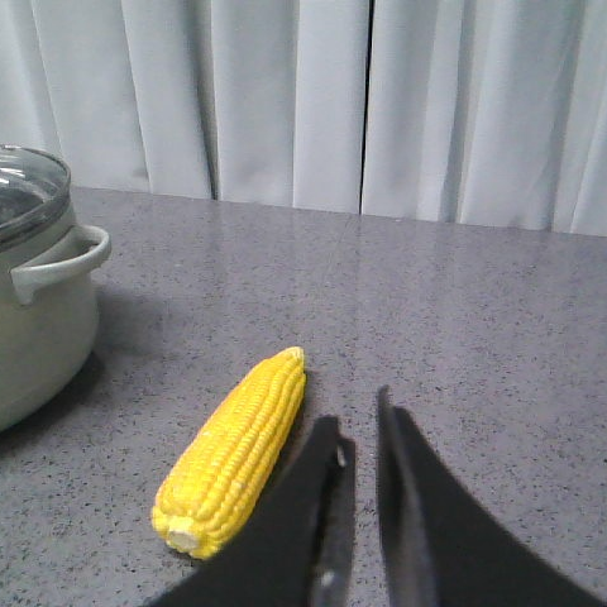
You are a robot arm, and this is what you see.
Does the pot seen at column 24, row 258 lie on the left-hand or right-hand side of the gripper? Answer in JSON.

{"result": "left"}

What's the end-effector-frame vertical offset between the gripper's line and the corn in millimeters? Answer in JSON. Positive means up.

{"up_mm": -145}

L/R offset to the corn from the tips in millimeters? Answer in JSON. Positive means right.

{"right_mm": -79}

What's the remaining forward stroke to the pot in millimeters? Answer in JSON.

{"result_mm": 258}

